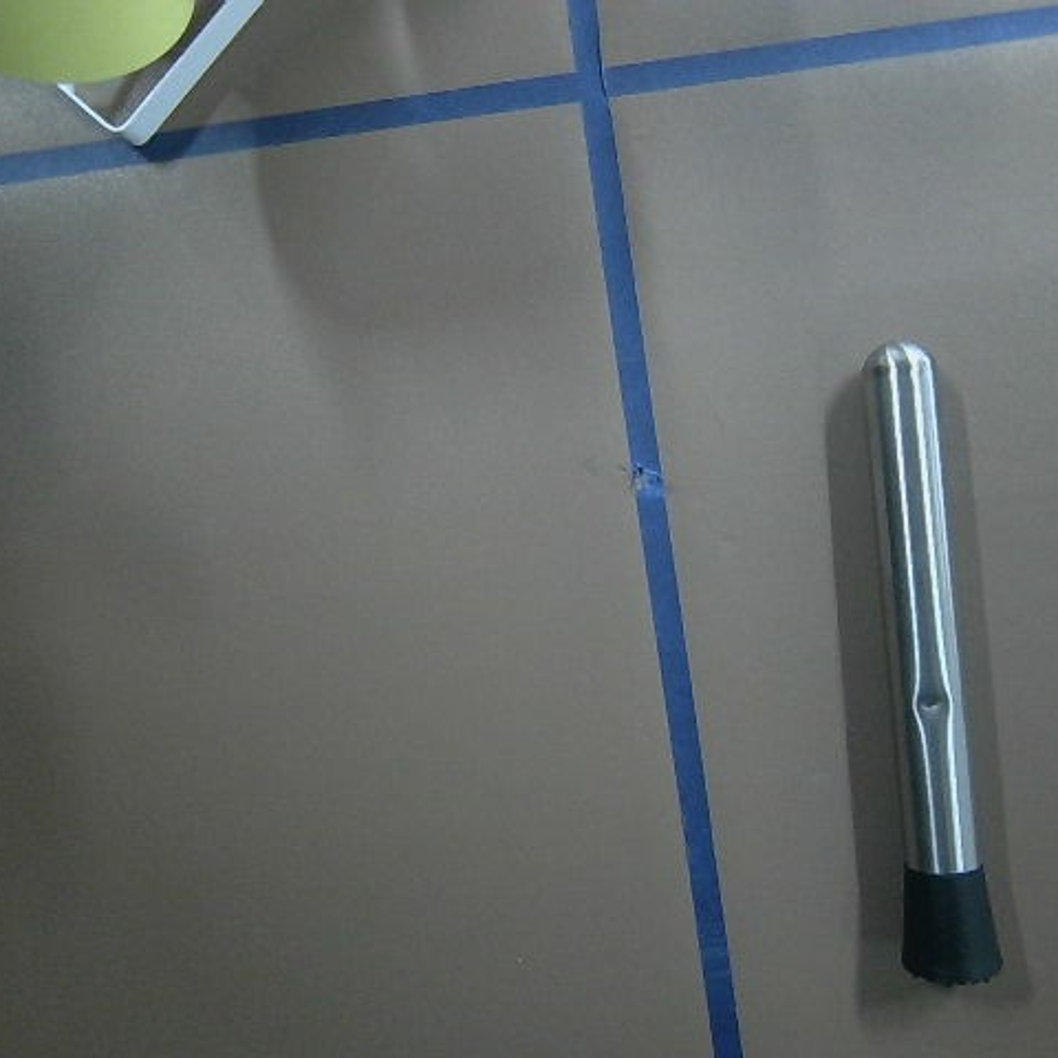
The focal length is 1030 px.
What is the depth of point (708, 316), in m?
0.348
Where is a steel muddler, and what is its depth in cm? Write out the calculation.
Location: (929, 664)
Opposite edges: (915, 345), (953, 986)
Size in the image = √((953 − 915)² + (986 − 345)²) = 642 px
True size ≈ 20.7 cm
Distance = focal length × true size / size in the image = 1030 × 20.7 / 642 = 33.2 cm
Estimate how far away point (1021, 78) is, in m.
0.346
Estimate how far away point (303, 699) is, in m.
0.350
